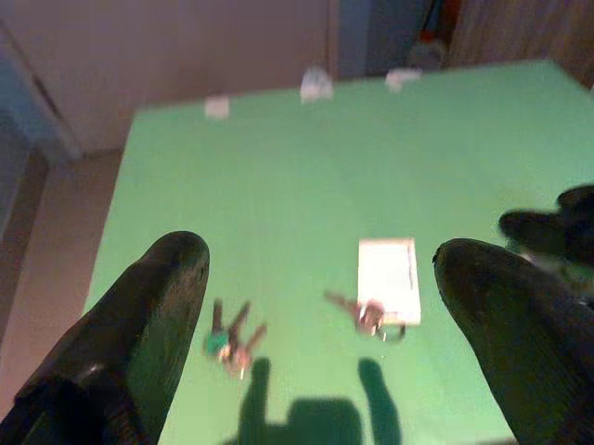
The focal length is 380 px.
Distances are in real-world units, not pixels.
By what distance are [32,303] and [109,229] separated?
0.703m

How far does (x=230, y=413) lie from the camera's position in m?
0.271

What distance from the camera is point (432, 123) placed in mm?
471

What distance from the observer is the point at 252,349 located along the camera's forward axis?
11.81 inches

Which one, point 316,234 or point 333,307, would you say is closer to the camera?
point 333,307

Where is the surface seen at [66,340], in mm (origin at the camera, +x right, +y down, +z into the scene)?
(-38, 19, 61)

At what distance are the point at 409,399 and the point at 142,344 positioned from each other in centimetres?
25.6

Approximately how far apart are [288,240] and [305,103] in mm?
235

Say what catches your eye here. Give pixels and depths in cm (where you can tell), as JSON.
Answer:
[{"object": "teal tag", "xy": [219, 341], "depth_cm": 29.6}, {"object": "ring", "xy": [367, 316]}]

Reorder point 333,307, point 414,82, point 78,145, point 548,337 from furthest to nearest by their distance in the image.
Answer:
point 78,145 > point 414,82 > point 333,307 > point 548,337

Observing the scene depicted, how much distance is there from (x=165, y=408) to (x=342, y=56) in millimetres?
1219

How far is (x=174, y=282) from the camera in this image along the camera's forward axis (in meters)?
0.077

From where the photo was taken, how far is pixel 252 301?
326mm

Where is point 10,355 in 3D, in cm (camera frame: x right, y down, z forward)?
(-64.4, 28.4, 83.5)

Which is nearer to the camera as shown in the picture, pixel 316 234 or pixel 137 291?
pixel 137 291

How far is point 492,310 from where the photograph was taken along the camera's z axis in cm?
7.8

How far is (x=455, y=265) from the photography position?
3.64 inches

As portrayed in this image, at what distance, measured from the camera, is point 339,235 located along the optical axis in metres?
0.366
